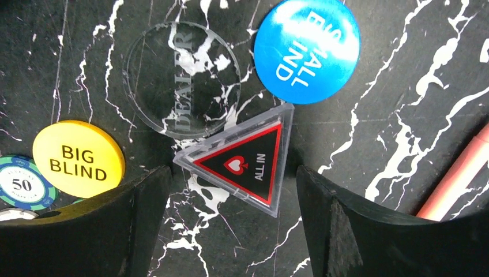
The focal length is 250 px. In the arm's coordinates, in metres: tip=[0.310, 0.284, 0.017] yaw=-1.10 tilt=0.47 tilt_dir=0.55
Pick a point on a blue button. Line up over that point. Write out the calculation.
Blue button: pixel (306, 51)
Where the gripper would land: (231, 170)
Offset right in the picture: about 0.038 m
Offset up in the picture: about 0.067 m
Picture right, in the arm's axes = (cos(yaw), sin(yaw)) = (cos(-1.10), sin(-1.10)) = (0.454, -0.891)
Picture up, in the arm's axes = (-sin(yaw), cos(yaw)) = (0.891, 0.454)
Move = offset right * picture right + offset up * picture up = 0.038 * (0.454, -0.891) + 0.067 * (0.891, 0.454) = (0.077, -0.003) m
Goal = tip + move = (0.310, 0.284) + (0.077, -0.003) = (0.387, 0.281) m
Length of the move = sqrt(0.077^2 + (-0.003)^2) = 0.077 m
Lined up to begin with (within 0.02 m)? 0.077 >= 0.02, so no
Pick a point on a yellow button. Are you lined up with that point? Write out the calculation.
Yellow button: pixel (76, 153)
Where the gripper would land: (231, 170)
Offset right in the picture: about -0.088 m
Offset up in the picture: about 0.012 m
Picture right, in the arm's axes = (cos(yaw), sin(yaw)) = (cos(-1.10), sin(-1.10)) = (0.454, -0.891)
Picture up, in the arm's axes = (-sin(yaw), cos(yaw)) = (0.891, 0.454)
Move = offset right * picture right + offset up * picture up = -0.088 * (0.454, -0.891) + 0.012 * (0.891, 0.454) = (-0.029, 0.084) m
Goal = tip + move = (0.310, 0.284) + (-0.029, 0.084) = (0.281, 0.368) m
Length of the move = sqrt((-0.029)^2 + 0.084^2) = 0.089 m
Lined up (within 0.02 m)? 0.089 >= 0.02, so no
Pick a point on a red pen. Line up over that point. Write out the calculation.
Red pen: pixel (473, 158)
Where the gripper would land: (231, 170)
Offset right in the picture: about 0.136 m
Offset up in the picture: about 0.010 m
Picture right, in the arm's axes = (cos(yaw), sin(yaw)) = (cos(-1.10), sin(-1.10)) = (0.454, -0.891)
Picture up, in the arm's axes = (-sin(yaw), cos(yaw)) = (0.891, 0.454)
Move = offset right * picture right + offset up * picture up = 0.136 * (0.454, -0.891) + 0.010 * (0.891, 0.454) = (0.071, -0.117) m
Goal = tip + move = (0.310, 0.284) + (0.071, -0.117) = (0.381, 0.167) m
Length of the move = sqrt(0.071^2 + (-0.117)^2) = 0.137 m
Lined up to begin with (within 0.02 m)? 0.137 >= 0.02, so no
